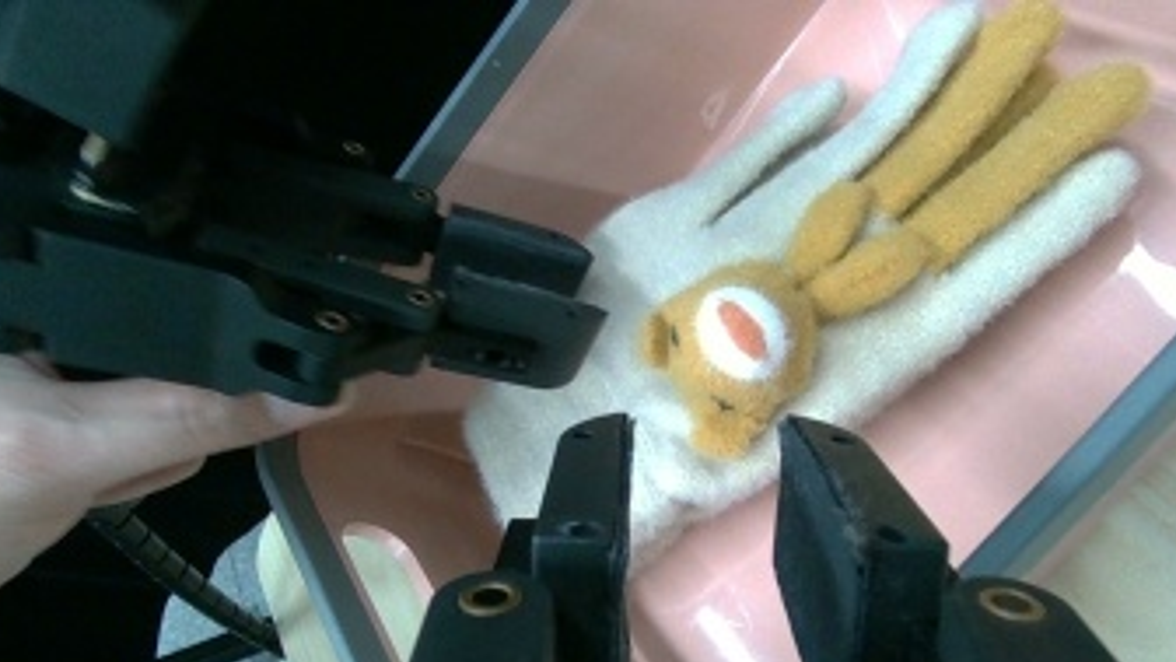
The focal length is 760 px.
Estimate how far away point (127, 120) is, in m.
0.134
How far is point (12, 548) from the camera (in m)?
0.170
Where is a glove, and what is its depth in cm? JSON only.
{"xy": [785, 288], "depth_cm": 18.7}
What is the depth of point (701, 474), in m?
0.194
